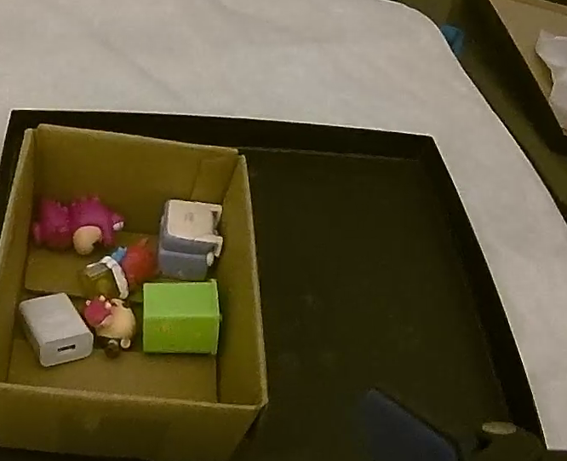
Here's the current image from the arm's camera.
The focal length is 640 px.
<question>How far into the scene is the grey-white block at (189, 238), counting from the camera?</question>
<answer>42.8 centimeters</answer>
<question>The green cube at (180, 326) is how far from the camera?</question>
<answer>38.7 centimeters</answer>
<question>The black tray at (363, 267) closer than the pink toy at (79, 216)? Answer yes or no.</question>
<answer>no</answer>
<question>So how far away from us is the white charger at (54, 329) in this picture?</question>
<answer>37.1 centimeters</answer>
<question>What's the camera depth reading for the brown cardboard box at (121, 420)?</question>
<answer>30.6 centimeters</answer>
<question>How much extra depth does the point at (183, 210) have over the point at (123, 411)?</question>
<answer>14.4 centimeters</answer>
